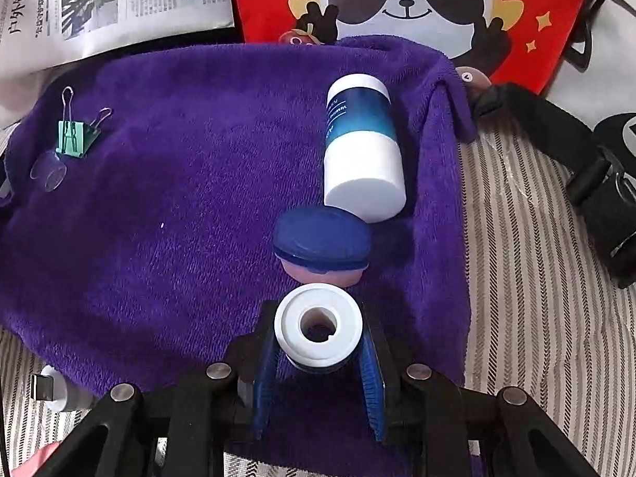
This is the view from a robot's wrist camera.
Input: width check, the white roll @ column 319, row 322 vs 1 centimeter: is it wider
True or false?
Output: true
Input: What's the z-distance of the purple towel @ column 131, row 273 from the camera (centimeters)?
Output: roughly 14.3 centimeters
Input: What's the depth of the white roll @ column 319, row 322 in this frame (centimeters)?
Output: roughly 11.1 centimeters
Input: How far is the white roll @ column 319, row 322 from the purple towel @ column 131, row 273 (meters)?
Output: roughly 0.102 meters
